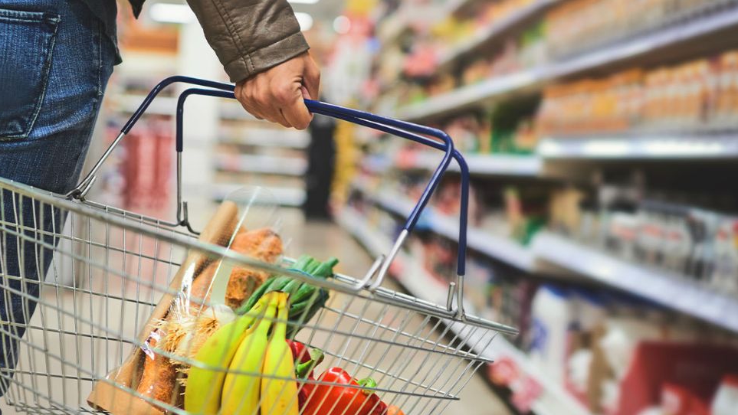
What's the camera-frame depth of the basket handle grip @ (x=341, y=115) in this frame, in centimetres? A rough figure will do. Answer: 90cm.
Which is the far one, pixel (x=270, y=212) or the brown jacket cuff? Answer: Pixel (x=270, y=212).
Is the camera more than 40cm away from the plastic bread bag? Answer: Yep.
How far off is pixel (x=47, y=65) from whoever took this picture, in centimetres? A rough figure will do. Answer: 88cm.
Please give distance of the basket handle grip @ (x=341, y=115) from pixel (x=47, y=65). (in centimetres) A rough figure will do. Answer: 24cm.
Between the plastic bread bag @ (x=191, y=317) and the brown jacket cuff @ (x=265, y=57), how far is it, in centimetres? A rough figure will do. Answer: 23cm.
